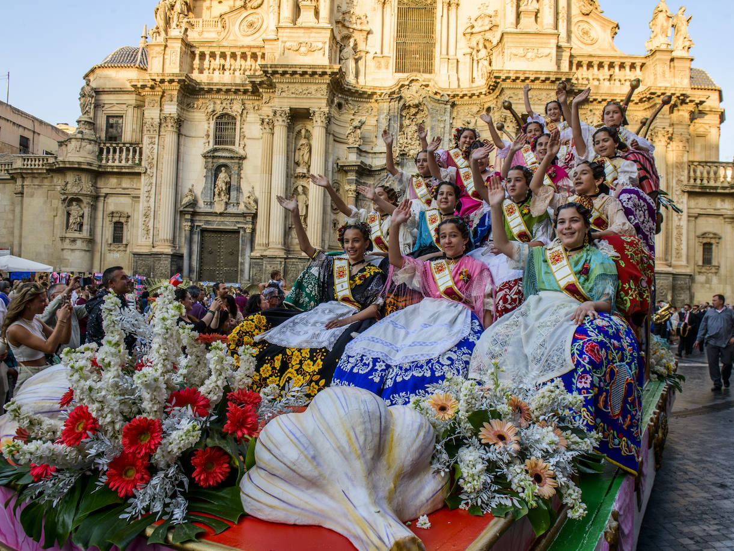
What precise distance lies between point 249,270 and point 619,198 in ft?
64.9

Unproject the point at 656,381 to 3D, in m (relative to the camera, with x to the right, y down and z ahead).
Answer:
(3.26, 1.19, 6.03)

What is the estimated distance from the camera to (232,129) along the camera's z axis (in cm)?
2424

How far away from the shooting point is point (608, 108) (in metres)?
6.50

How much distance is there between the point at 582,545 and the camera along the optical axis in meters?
2.29

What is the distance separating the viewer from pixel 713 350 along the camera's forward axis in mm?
11931

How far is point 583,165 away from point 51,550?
15.4 feet

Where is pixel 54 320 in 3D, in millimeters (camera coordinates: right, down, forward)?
(-3849, 560, 6707)

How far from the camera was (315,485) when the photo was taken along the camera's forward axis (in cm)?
184

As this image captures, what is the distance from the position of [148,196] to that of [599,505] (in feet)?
79.3

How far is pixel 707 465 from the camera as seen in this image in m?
5.89

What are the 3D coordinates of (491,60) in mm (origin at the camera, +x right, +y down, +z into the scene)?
(5431, -9370, 23473)

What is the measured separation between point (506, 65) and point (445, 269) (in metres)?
20.2

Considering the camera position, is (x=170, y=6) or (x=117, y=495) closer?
(x=117, y=495)

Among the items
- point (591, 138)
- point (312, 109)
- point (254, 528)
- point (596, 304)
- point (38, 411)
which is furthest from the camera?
point (312, 109)

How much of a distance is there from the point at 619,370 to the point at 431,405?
5.18 feet

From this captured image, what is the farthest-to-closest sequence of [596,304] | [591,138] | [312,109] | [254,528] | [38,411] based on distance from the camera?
[312,109], [591,138], [596,304], [38,411], [254,528]

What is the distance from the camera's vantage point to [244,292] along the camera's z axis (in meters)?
21.2

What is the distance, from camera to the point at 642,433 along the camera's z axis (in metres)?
3.67

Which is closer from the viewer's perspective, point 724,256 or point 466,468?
point 466,468

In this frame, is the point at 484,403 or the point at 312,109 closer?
the point at 484,403

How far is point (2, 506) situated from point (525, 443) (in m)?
2.13

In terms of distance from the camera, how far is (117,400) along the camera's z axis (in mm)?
2005
